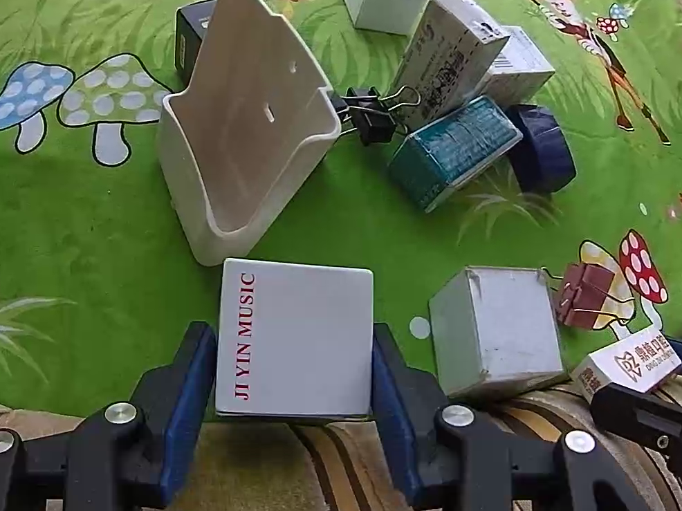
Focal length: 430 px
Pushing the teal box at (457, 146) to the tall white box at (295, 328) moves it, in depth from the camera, closer
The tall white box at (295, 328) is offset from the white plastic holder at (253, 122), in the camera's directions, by 0.013m to the right, 0.059m down and 0.036m back.
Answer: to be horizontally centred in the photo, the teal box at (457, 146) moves left.
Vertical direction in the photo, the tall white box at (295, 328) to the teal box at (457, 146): up.
